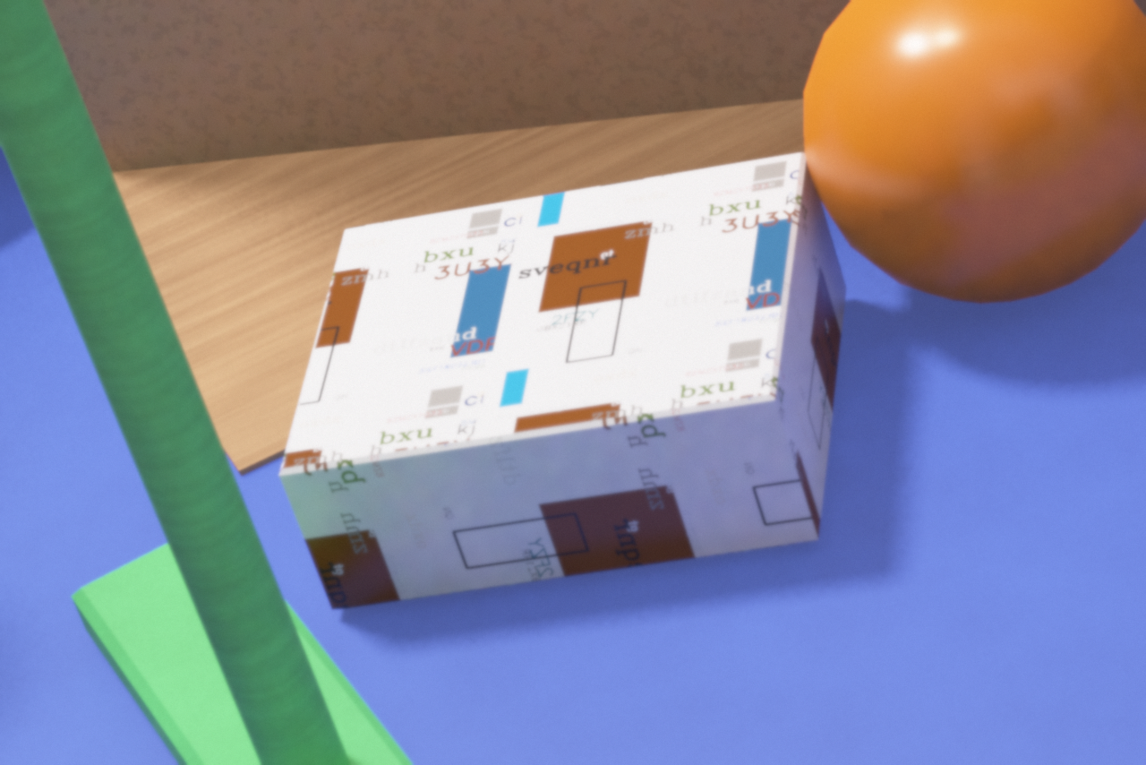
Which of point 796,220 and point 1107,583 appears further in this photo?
point 796,220

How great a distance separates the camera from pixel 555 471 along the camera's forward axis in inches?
29.49

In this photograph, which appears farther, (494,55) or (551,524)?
(494,55)

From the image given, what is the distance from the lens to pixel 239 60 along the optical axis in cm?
89.1

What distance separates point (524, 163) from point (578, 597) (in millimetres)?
139

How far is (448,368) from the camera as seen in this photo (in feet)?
2.52

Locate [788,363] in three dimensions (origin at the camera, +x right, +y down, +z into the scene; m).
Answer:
(0.036, -0.003, 0.749)

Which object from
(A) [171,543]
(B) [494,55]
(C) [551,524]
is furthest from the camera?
(B) [494,55]

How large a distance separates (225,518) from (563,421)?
0.08m

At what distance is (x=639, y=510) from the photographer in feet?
2.47

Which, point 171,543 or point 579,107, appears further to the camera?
point 579,107

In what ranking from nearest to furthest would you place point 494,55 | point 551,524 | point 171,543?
1. point 171,543
2. point 551,524
3. point 494,55

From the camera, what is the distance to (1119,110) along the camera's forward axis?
2.500 feet

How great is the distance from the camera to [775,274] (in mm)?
762

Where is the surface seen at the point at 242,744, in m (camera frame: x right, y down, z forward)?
(-0.054, 0.060, 0.734)

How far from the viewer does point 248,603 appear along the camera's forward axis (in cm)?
69.4

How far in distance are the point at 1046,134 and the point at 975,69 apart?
0.054ft

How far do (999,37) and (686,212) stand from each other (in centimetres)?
6.6

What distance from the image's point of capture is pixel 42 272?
895 millimetres

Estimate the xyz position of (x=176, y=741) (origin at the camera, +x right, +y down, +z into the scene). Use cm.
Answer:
(-6.6, 6.0, 74.2)

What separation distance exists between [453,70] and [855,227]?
5.15 inches

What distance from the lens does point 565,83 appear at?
87.6cm
